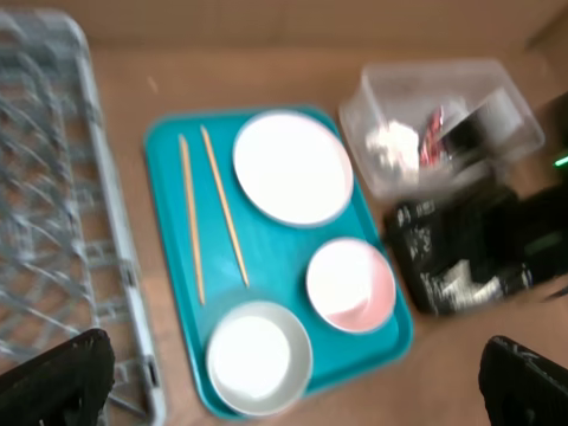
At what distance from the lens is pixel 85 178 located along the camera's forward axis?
49.7cm

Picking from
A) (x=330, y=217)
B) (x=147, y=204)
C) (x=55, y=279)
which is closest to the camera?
(x=55, y=279)

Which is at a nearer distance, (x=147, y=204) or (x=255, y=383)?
(x=255, y=383)

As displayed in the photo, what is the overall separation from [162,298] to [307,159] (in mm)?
297

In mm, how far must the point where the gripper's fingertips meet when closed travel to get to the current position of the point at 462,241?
252

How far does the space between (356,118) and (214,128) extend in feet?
0.748

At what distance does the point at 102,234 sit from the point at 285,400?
294mm

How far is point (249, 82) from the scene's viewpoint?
0.650 meters

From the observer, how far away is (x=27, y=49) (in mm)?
494

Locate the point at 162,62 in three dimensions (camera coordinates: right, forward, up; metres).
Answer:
(-0.193, 0.618, 0.241)

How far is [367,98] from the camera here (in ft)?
1.890

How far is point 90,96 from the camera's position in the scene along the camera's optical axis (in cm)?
44.4

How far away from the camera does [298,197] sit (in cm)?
57.7

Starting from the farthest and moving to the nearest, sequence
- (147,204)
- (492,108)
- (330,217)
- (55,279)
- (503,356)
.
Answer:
(492,108) → (330,217) → (147,204) → (55,279) → (503,356)

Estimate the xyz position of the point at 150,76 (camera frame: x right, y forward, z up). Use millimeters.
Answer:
(-206, 601, 212)

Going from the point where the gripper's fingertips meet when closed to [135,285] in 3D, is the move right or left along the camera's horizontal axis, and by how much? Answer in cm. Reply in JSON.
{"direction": "left", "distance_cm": 14.7}

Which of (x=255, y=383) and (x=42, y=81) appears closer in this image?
(x=255, y=383)

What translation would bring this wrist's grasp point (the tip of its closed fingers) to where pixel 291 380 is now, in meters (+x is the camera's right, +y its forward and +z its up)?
(0.007, 0.357, -0.164)

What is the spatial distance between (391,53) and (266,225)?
0.485 meters

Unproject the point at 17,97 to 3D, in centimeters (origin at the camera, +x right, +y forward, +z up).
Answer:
(-34.7, 50.9, 15.0)

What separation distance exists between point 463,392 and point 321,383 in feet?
0.722

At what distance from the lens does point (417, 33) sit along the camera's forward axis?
781 millimetres

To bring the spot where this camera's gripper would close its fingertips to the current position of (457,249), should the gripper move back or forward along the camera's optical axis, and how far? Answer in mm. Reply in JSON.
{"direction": "forward", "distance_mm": 210}

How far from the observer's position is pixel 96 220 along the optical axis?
48.3 cm

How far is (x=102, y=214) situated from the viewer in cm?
48.8

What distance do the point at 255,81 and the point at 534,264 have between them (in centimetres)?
51.8

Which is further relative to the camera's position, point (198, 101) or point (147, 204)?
point (198, 101)
